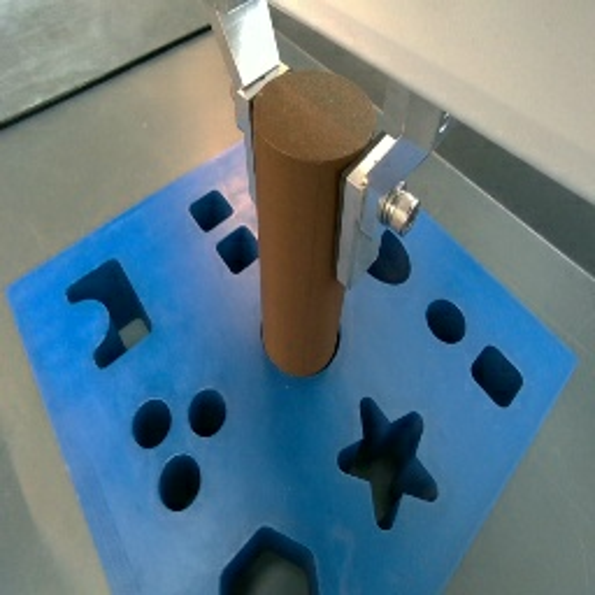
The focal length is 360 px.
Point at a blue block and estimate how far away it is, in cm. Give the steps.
Pixel: (447, 380)
Edges: (67, 467), (519, 302)
Size in pixels = √((519 - 67)² + (467 - 302)²) = 481 px
Physical size ≈ 24.8 cm
Depth = focal length × physical size / size in pixels = 360 × 24.8 / 481 = 18.6 cm
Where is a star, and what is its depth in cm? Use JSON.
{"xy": [384, 456], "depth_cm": 21.2}
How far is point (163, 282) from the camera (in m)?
0.211
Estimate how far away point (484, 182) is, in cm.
32.8
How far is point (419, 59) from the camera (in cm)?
7.7
